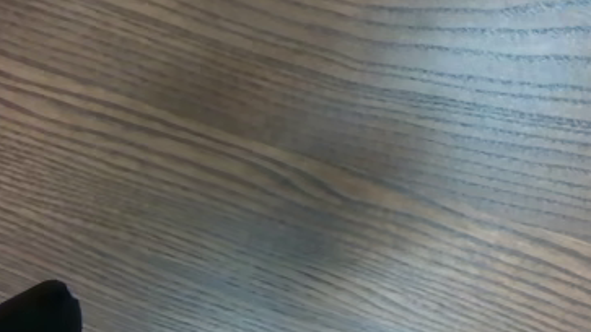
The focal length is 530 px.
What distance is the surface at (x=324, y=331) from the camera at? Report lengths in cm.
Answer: about 27 centimetres
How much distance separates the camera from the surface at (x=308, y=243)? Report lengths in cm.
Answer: about 27 centimetres
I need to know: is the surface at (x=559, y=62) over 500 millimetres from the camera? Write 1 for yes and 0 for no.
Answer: 0
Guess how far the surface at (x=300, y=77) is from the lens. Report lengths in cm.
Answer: about 25 centimetres
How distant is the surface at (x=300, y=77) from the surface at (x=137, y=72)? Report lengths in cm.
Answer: about 8 centimetres
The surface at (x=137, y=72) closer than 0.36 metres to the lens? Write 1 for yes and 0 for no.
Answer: 1
